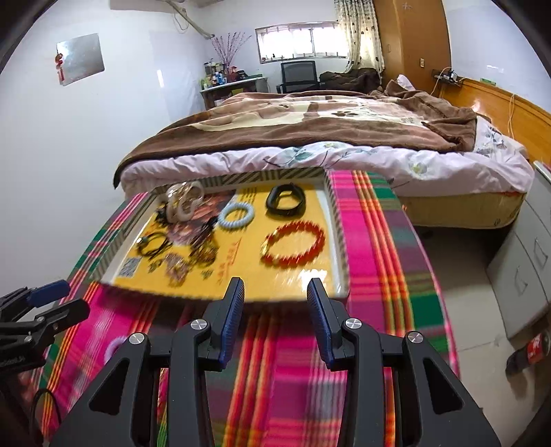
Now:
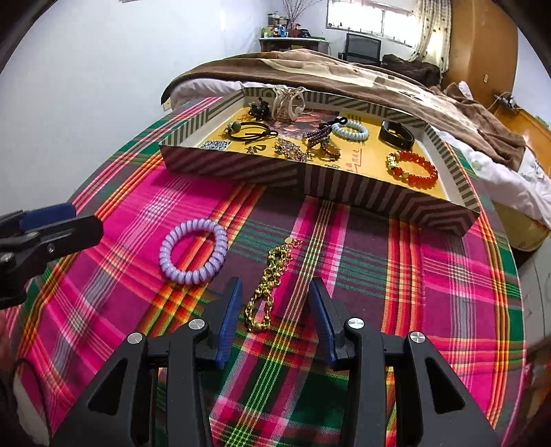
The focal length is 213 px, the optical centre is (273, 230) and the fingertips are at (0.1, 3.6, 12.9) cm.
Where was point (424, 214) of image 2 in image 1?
[280, 307]
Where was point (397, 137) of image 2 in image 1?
[280, 208]
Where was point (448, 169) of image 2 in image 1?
[336, 228]
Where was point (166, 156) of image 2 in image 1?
[98, 285]
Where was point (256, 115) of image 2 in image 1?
[161, 221]
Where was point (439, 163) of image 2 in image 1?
[332, 219]
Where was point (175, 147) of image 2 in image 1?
[100, 280]
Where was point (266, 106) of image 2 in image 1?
[165, 211]
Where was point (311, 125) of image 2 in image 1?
[203, 221]
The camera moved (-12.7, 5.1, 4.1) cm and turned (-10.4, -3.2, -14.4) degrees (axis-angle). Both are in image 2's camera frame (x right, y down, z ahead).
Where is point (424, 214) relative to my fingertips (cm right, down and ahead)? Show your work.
Match in image 1: (280, 307)
Lens distortion: too large to triangulate
Depth ≈ 14.8 cm
Right of the camera ≈ 12.9 cm
Down from the camera ≈ -1.4 cm
Offset = (right, down, depth) - fingertips = (12.9, -1.4, 14.8) - (0.1, 3.6, 12.9) = (12.8, -5.0, 1.9) cm
Between the fingers? no
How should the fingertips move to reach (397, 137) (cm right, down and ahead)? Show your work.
Match in image 1: (280, 208)
Lens distortion: too large to triangulate
Depth ≈ 22.9 cm
Right of the camera ≈ 16.5 cm
Down from the camera ≈ -12.5 cm
Offset = (right, down, depth) - fingertips = (16.5, -12.5, 22.9) - (0.1, 3.6, 12.9) = (16.4, -16.1, 10.0) cm
Between the fingers? no
